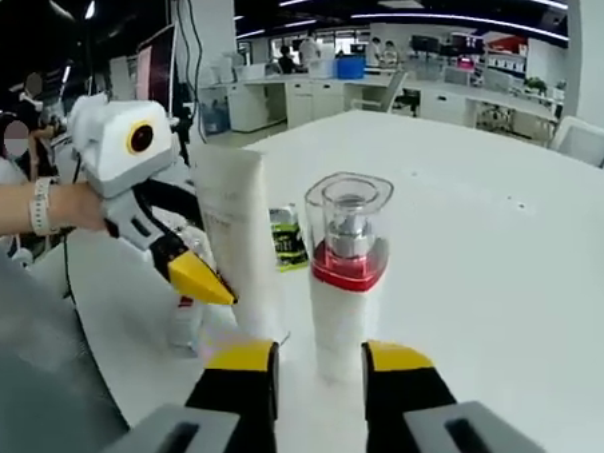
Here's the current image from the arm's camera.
1. To get the tube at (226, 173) over to the small bottle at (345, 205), would it have to go right or left in the image?
Right
2. In this gripper camera view, is the small bottle too wide to fit between fingers that open to 80 mm?
No
